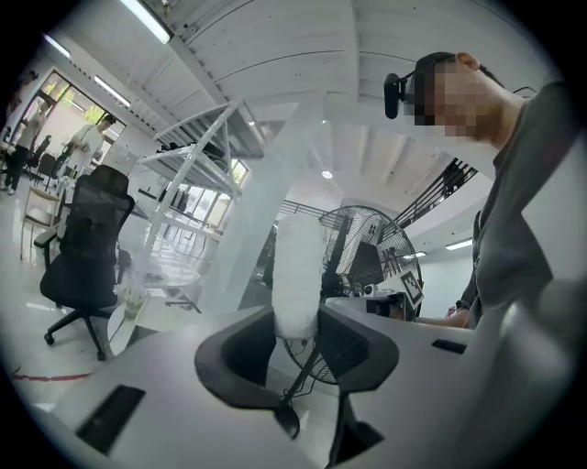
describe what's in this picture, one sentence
A fisheye gripper view of a bright workshop, with an upright white object between the dark jaws, a large fan behind it, a black office chair on the left and a person wearing a head-mounted device on the right.
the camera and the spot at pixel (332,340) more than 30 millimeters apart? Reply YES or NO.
YES.
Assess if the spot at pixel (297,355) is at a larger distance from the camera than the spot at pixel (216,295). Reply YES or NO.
NO.
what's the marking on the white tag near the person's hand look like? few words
black square marker pattern
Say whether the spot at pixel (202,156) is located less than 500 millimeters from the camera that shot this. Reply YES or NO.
NO.
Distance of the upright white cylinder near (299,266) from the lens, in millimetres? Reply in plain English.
Approximately 98 millimeters.
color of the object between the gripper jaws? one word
White
